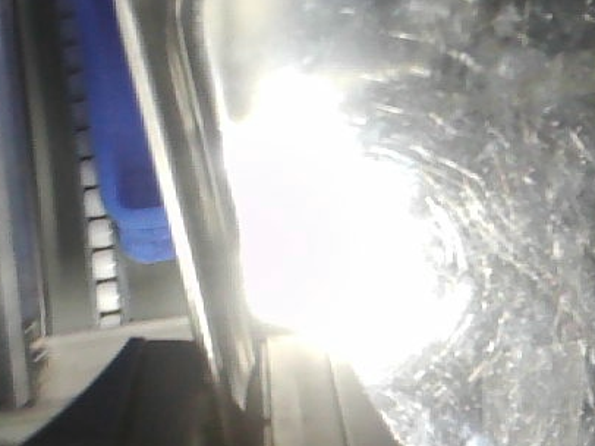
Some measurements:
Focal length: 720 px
Is the point at column 343, row 248 nearer to the point the photo was taken from than the point at column 173, row 182? Return a boolean.
false
Is the point at column 82, row 420 nearer to the point the photo was taken from than the point at column 478, row 386? Return a boolean.
true
The point at column 440, row 430 is how far from the camera in metres? Number only.
0.163
Camera-to-point at column 282, row 261 range in metres? Number only.
0.155
What's the depth to the point at column 540, row 313 in metres? Number only.
0.168
Say how far the point at column 282, row 261 is from the point at column 478, row 386. Give it in metres. Number only.
0.052
